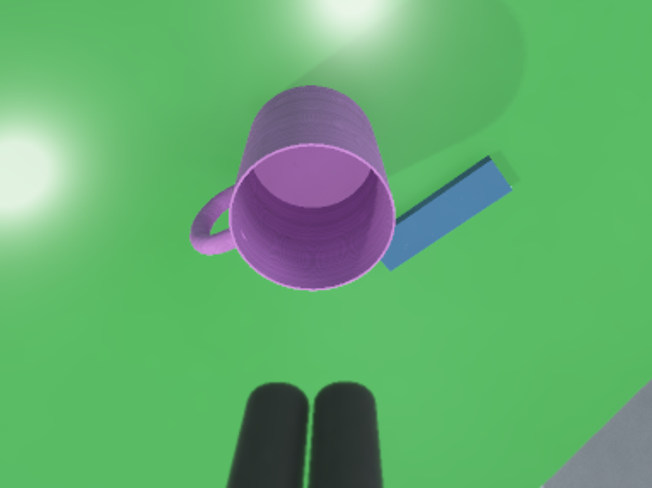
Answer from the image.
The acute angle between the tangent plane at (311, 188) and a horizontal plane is 0°.
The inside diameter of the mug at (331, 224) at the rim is 7.2 centimetres.
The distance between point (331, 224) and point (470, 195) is 8.5 centimetres.
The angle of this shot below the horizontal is 59°.
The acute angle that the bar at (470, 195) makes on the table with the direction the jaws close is 38°.
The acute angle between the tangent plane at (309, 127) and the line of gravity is 0°.
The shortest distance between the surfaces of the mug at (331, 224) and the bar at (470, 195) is 3.1 centimetres.
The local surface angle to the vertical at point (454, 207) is 90°.
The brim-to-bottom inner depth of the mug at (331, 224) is 8.3 centimetres.
